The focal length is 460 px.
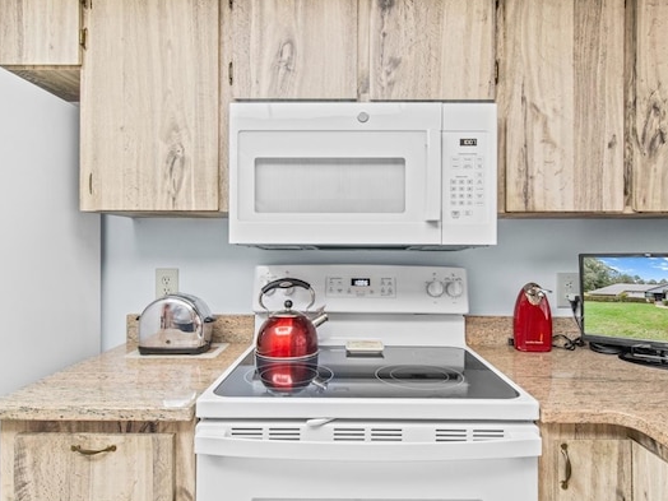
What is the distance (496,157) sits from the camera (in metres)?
1.27

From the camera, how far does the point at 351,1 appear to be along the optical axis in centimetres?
135

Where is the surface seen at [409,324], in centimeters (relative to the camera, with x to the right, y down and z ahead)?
(26, 26, 160)

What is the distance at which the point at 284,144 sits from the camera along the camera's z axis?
128cm

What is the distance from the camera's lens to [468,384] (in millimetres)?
1157

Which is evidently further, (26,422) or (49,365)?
(49,365)

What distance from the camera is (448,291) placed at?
62.5 inches

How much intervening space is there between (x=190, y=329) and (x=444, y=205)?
2.88ft

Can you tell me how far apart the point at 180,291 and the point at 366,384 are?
87cm

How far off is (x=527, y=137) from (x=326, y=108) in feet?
1.92

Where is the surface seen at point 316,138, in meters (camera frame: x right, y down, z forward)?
(-0.05, -0.31, 1.28)

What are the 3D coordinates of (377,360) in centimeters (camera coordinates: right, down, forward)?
(14, 34, 142)

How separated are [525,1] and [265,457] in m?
1.41

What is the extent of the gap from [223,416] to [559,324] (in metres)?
1.23

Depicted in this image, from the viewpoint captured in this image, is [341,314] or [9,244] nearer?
[9,244]

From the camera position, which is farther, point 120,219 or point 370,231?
point 120,219

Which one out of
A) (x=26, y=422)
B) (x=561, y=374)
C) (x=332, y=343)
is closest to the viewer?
(x=26, y=422)

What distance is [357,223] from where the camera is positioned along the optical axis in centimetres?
127

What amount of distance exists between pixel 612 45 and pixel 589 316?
84 centimetres

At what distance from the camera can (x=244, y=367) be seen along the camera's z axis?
1.32 m

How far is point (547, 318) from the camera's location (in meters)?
1.53

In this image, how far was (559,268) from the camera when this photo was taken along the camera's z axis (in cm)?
168

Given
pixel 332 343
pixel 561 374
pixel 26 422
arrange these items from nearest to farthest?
pixel 26 422
pixel 561 374
pixel 332 343
